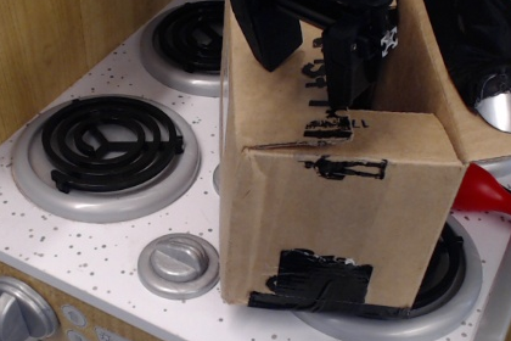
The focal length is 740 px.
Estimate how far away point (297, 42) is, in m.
0.40
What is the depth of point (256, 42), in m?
0.38
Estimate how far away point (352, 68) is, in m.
0.33
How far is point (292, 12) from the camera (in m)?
0.35
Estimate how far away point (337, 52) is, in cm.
32.7
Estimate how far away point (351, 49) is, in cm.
32.1
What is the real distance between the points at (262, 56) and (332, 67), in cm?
5.7
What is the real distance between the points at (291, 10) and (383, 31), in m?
0.05
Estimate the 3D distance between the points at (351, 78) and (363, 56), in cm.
1.2
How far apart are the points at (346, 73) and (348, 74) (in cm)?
0.1
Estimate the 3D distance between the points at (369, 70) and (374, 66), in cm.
0.4
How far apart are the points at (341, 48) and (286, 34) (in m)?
0.07
